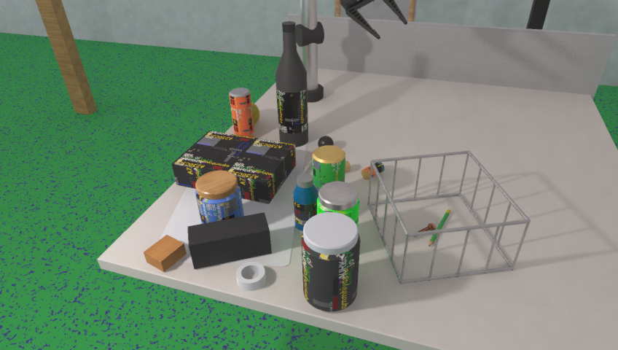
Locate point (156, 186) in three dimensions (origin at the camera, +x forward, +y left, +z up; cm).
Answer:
(205.5, 73.0, -5.4)

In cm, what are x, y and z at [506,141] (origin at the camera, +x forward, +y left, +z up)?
(111.0, -51.1, 8.7)

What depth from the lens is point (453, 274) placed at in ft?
2.40

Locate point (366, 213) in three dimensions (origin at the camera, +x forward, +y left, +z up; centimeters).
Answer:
(88.1, -11.7, -7.8)

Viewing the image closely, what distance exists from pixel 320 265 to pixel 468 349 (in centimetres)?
24.6

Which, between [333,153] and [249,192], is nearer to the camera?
[333,153]

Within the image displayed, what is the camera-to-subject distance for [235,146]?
3.273 feet

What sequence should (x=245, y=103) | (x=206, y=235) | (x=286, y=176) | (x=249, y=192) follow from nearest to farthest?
(x=206, y=235) → (x=249, y=192) → (x=286, y=176) → (x=245, y=103)

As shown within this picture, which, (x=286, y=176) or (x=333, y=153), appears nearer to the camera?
(x=333, y=153)

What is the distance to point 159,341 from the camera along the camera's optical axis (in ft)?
4.44

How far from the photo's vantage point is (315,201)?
0.81 meters

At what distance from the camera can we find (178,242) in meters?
0.78

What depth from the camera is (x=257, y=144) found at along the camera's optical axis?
1.00 meters

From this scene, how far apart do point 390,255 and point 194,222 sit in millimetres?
393

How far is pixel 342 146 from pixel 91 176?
1556mm

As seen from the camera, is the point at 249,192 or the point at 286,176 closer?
the point at 249,192

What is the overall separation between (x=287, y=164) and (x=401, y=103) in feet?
1.67

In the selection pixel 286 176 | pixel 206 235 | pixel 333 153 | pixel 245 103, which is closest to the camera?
pixel 206 235

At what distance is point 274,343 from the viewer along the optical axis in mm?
1341

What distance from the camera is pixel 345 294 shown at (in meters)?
0.66

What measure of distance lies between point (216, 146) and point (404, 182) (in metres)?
0.44

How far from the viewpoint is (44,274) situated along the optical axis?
1.60m

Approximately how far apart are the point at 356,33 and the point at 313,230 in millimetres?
1010
